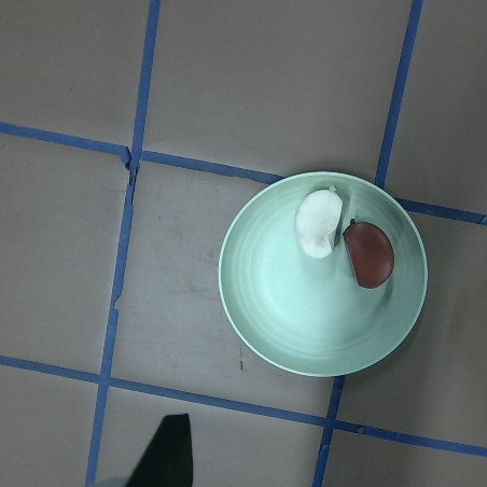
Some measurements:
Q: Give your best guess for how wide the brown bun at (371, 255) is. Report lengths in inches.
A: Roughly 1.6 inches.
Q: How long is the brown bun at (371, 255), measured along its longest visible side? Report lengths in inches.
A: Roughly 2.4 inches.
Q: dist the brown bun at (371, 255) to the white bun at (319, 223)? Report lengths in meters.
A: Roughly 0.056 meters.
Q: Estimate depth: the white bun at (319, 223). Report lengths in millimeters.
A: Roughly 458 millimeters.
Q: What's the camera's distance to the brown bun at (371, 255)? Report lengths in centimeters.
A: Roughly 45.9 centimeters.
